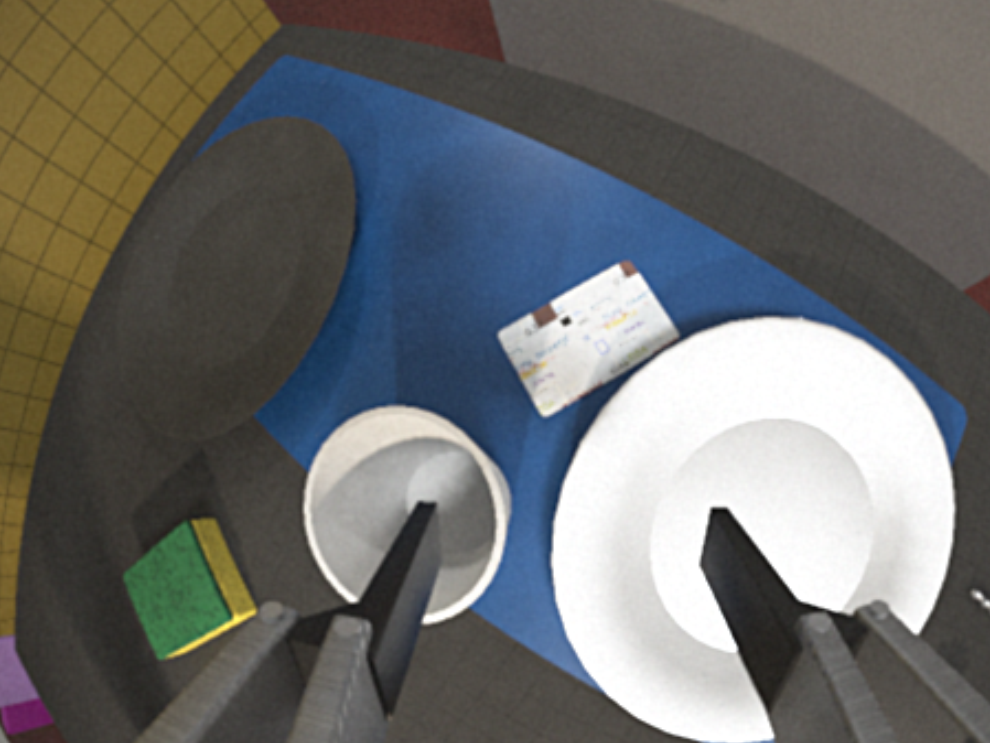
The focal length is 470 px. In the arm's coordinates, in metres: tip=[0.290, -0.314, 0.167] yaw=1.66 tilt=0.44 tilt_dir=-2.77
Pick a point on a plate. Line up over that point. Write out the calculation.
Plate: at (790, 477)
Spot straight below the gripper: (586, 504)
Error right in the image ≈ 0.108 m
Error up in the image ≈ 0.010 m
Image right, in the arm's axes = (cos(yaw), sin(yaw)) = (cos(1.66), sin(1.66)) = (-0.089, 0.996)
Image up, in the arm's axes = (-sin(yaw), cos(yaw)) = (-0.996, -0.089)
Move = error right · image right + error up · image up = 0.108 · (-0.089, 0.996) + 0.010 · (-0.996, -0.089) = (-0.020, 0.107) m
Target = tip + move = (0.290, -0.314) + (-0.020, 0.107) = (0.270, -0.207) m
Length of the move = √((-0.020)² + 0.107²) = 0.109 m
Lined up to begin with (within 0.02 m)? 0.109 ≥ 0.02, so no
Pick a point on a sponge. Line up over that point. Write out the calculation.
Sponge: at (188, 589)
Spot straight below the gripper: (586, 504)
Error right in the image ≈ -0.253 m
Error up in the image ≈ -0.087 m
Image right, in the arm's axes = (cos(yaw), sin(yaw)) = (cos(1.66), sin(1.66)) = (-0.089, 0.996)
Image up, in the arm's axes = (-sin(yaw), cos(yaw)) = (-0.996, -0.089)
Move = error right · image right + error up · image up = -0.253 · (-0.089, 0.996) + (-0.087) · (-0.996, -0.089) = (0.109, -0.244) m
Target = tip + move = (0.290, -0.314) + (0.109, -0.244) = (0.399, -0.558) m
Length of the move = √(0.109² + (-0.244)²) = 0.267 m
Lined up to begin with (within 0.02 m)? 0.267 ≥ 0.02, so no
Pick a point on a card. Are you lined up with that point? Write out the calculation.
Card: at (587, 338)
Spot straight below the gripper: (586, 504)
Error right in the image ≈ -0.001 m
Error up in the image ≈ 0.086 m
Image right, in the arm's axes = (cos(yaw), sin(yaw)) = (cos(1.66), sin(1.66)) = (-0.089, 0.996)
Image up, in the arm's axes = (-sin(yaw), cos(yaw)) = (-0.996, -0.089)
Move = error right · image right + error up · image up = -0.001 · (-0.089, 0.996) + 0.086 · (-0.996, -0.089) = (-0.086, -0.009) m
Target = tip + move = (0.290, -0.314) + (-0.086, -0.009) = (0.204, -0.323) m
Length of the move = √((-0.086)² + (-0.009)²) = 0.086 m
Lined up (within 0.02 m)? 0.086 ≥ 0.02, so no
